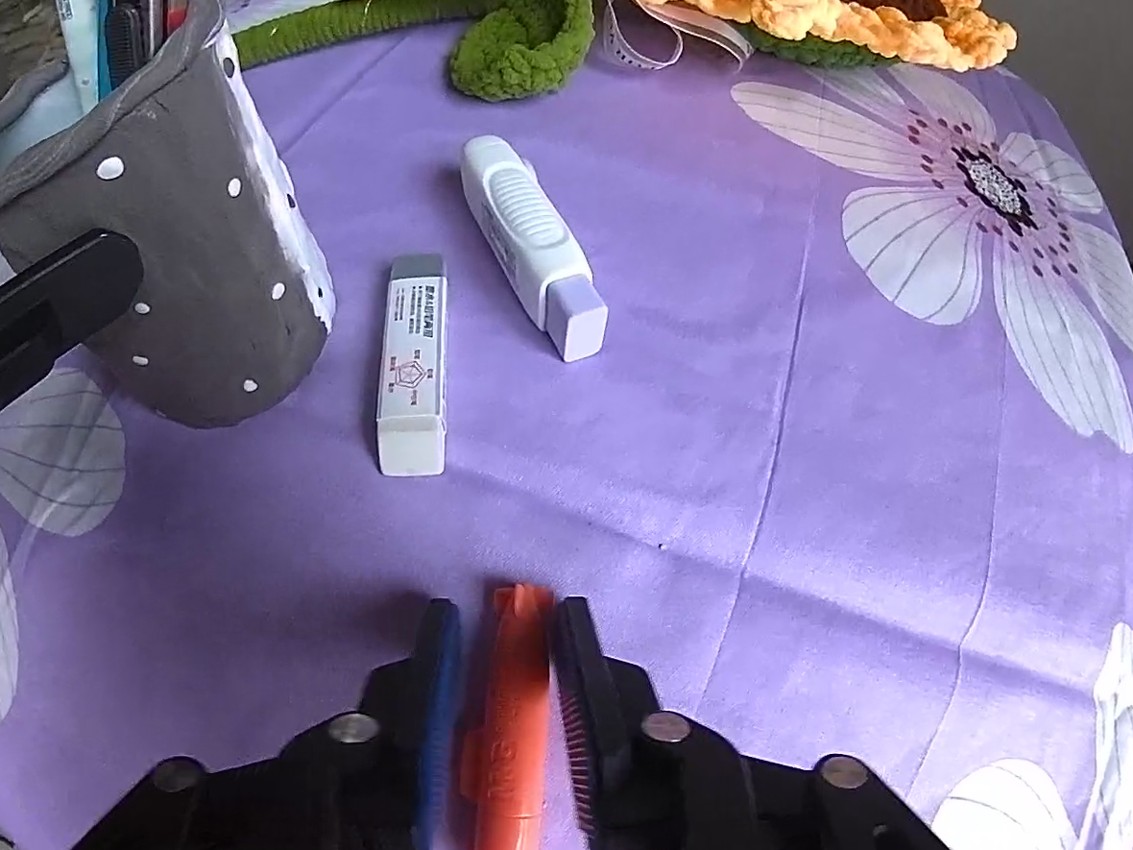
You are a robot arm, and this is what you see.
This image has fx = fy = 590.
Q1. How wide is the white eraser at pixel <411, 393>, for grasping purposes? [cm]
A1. 1.6

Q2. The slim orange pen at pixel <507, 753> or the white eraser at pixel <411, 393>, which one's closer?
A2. slim orange pen

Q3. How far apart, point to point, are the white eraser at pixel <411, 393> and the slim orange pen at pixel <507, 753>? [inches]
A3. 3.3

